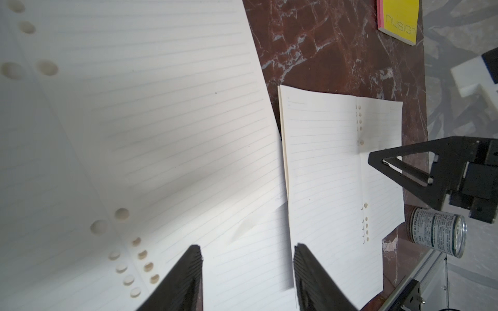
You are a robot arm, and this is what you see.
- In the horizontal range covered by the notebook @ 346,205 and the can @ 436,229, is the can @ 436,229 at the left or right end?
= right
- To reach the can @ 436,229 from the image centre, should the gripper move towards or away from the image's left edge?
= away from
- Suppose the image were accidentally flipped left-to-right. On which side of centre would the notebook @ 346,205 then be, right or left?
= left
